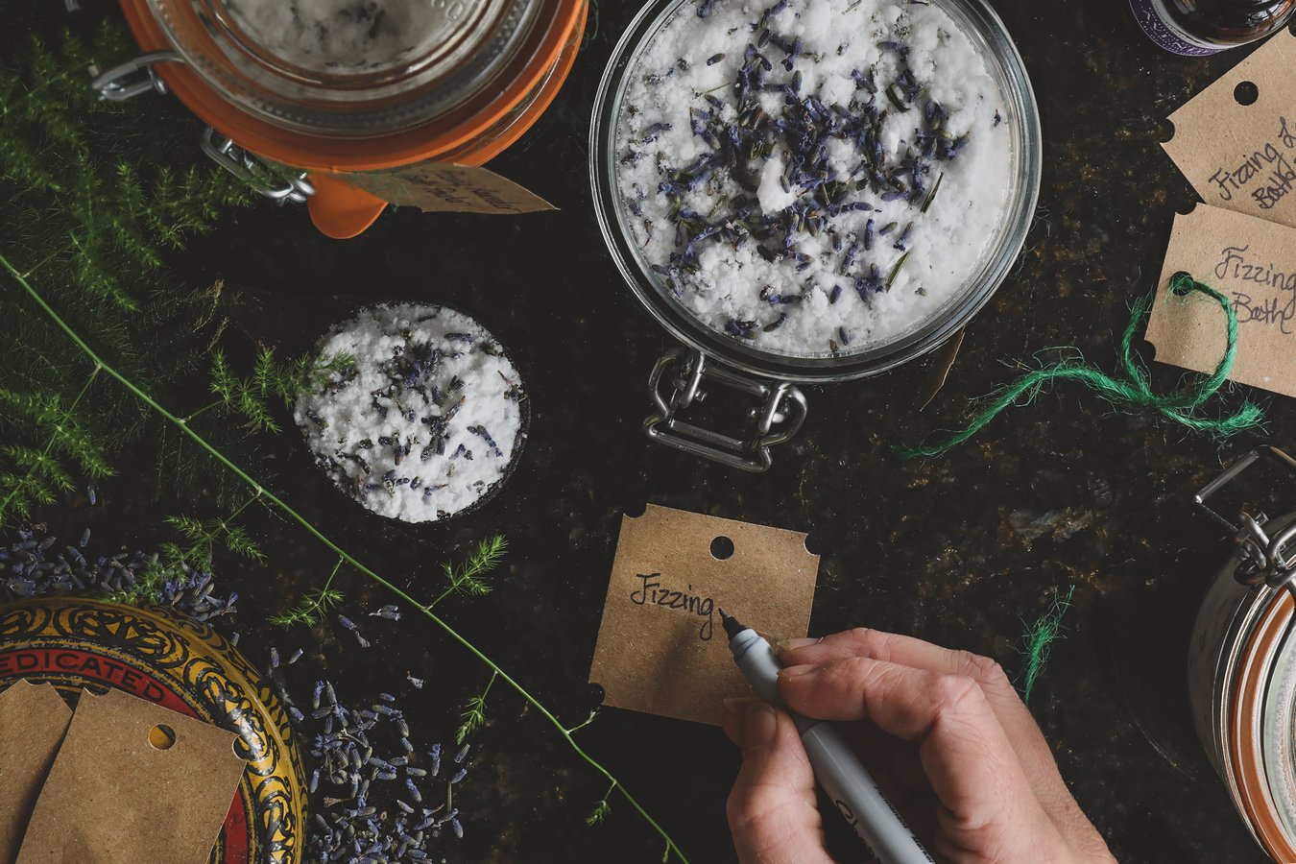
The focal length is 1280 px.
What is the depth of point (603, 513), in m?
0.314
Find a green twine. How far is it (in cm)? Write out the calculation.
Position in the image: (1130, 385)
Endpoints: (897, 447), (1236, 356)
Size in pixels = sqrt((1236 - 897)^2 + (447 - 356)^2) = 351 px
Physical size ≈ 8.5 cm
Distance from the camera = focal length * physical size / size in pixels = 1280 * 8.5 / 351 = 31.0 cm
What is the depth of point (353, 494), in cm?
30.8
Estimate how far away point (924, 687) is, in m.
0.271
